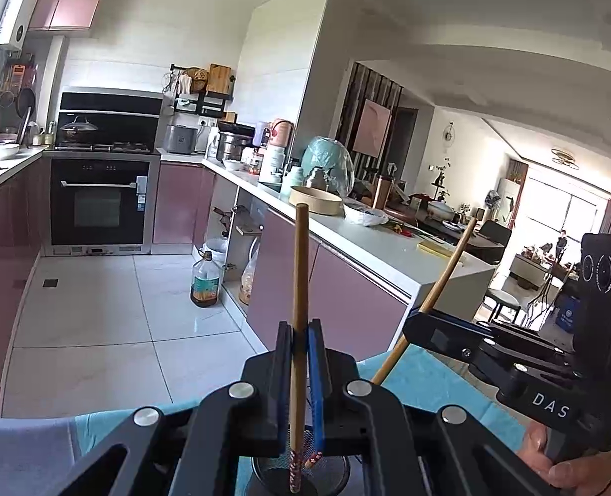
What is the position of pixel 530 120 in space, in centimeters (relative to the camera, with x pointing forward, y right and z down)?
(288.0, 286.5, -162.4)

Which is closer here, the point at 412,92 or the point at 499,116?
the point at 499,116

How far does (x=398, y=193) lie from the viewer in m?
2.69

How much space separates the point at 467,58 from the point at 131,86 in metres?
2.90

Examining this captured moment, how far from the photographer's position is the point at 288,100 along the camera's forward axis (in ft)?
5.73

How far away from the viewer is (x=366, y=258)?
34.35 inches

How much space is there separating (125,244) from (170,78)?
1410mm

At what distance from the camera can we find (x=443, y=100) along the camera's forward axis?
3.80 metres

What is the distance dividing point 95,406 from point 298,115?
1.78m

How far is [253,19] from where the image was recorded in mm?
2194

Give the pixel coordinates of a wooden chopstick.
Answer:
[299,268]

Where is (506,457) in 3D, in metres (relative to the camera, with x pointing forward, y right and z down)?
(0.046, 0.046, 0.048)

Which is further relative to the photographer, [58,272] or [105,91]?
[105,91]

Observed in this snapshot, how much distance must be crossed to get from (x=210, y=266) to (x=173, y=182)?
0.77m

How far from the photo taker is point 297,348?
11.1cm

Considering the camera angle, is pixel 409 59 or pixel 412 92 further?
pixel 412 92

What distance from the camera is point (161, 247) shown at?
218.2 cm

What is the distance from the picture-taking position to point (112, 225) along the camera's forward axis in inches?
74.61
